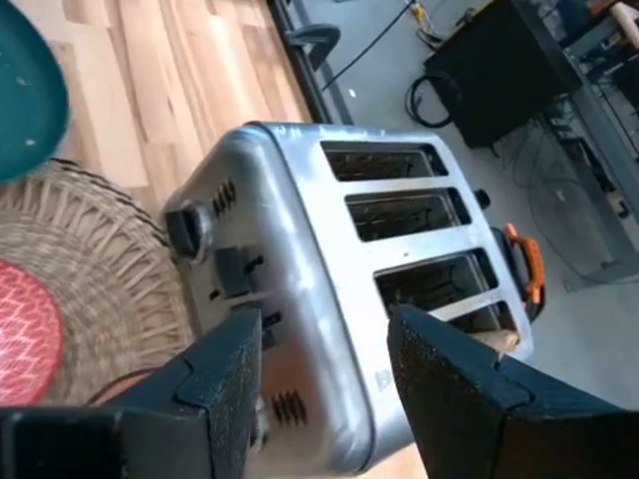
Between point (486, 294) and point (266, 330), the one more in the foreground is point (266, 330).
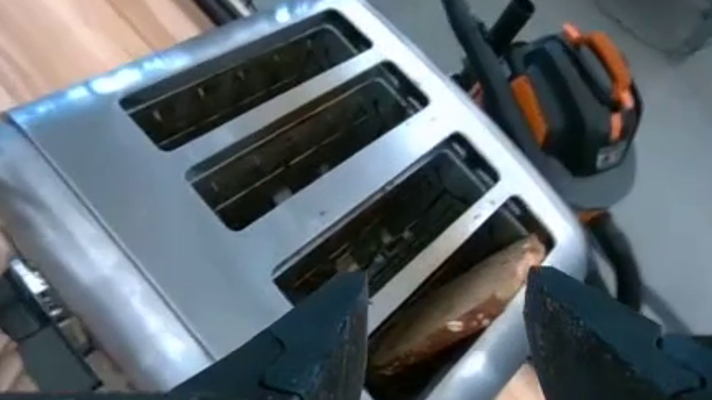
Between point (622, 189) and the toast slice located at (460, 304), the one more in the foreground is the toast slice located at (460, 304).
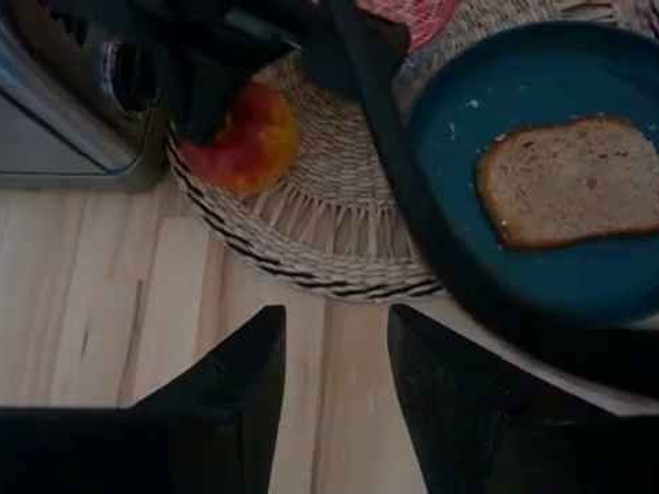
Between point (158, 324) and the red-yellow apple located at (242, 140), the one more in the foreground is the red-yellow apple located at (242, 140).
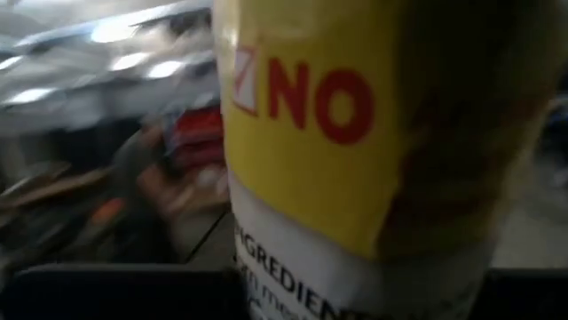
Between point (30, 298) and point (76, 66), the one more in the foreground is point (30, 298).
